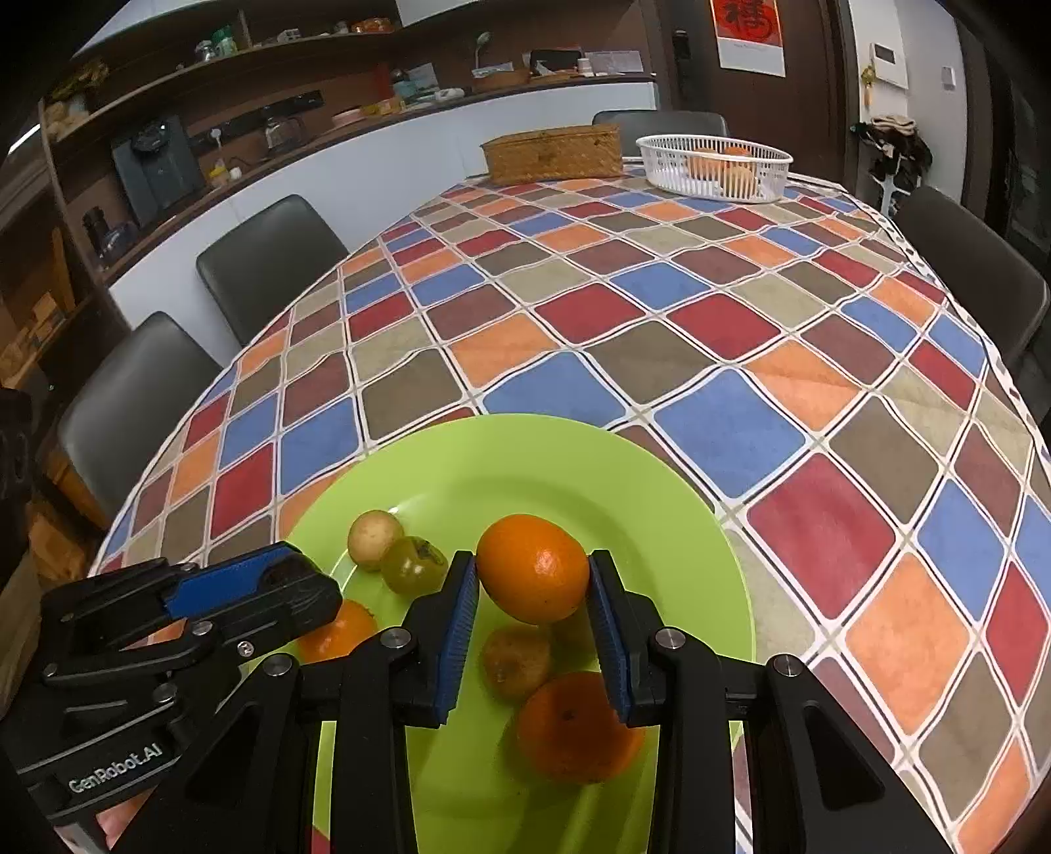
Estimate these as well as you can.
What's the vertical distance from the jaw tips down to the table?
0.045 m

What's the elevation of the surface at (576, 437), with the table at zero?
0.020 m

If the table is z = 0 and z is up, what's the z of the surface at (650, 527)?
0.016 m

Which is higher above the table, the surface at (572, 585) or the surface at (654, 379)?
the surface at (572, 585)

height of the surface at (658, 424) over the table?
0.000 m

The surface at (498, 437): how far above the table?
0.018 m

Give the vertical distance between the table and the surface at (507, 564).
0.065 m

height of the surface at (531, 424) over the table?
0.020 m

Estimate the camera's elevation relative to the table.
0.165 m

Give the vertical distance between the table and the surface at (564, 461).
0.017 m

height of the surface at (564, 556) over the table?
0.063 m

